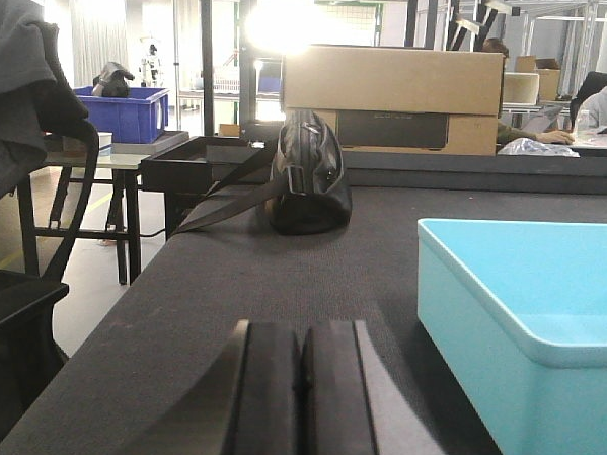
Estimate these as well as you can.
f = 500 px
- please estimate depth for the dark garment seen at (18, 61)
Round it.
- 94cm.
- camera-to-dark blue crate seen at (125, 112) minus camera-to-black bag seen at (308, 177)? Round it.
- 102cm.
- Has the blue bin seen at (525, 335) got more than 10cm of space between it and the camera? Yes or no?
- Yes.
- How far into the scene is the cardboard box seen at (394, 95), counting from the camera? Round it.
- 114cm.
- is pixel (490, 172) nearer to camera compared to pixel (254, 336)
Yes or no?
- No.
- Give the depth of pixel (287, 368) relative to the camera. Round it.
- 9cm.
- Depth reading at pixel (570, 429)? Round it.
- 27cm.
- distance from camera to pixel (82, 449)? Round it.
- 30cm.
